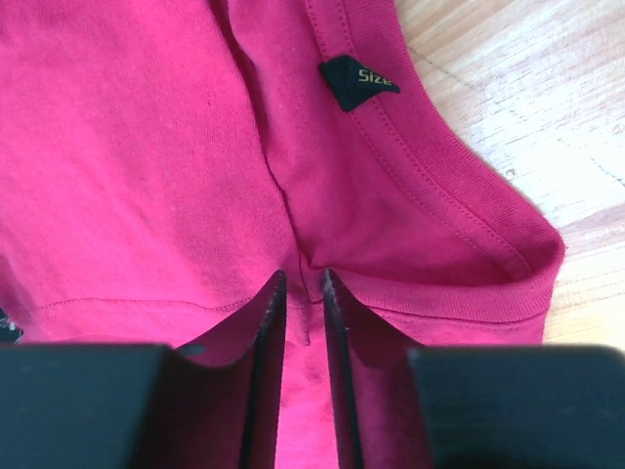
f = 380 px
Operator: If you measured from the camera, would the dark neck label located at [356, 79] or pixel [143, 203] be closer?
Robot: The dark neck label located at [356, 79].
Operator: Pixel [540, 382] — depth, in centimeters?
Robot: 3.2 centimeters.
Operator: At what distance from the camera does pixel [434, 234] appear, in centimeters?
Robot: 12.8 centimeters.
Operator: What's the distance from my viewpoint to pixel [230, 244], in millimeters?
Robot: 146 millimeters.
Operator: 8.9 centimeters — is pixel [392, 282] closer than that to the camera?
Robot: No.
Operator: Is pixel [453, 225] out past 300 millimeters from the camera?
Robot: No.
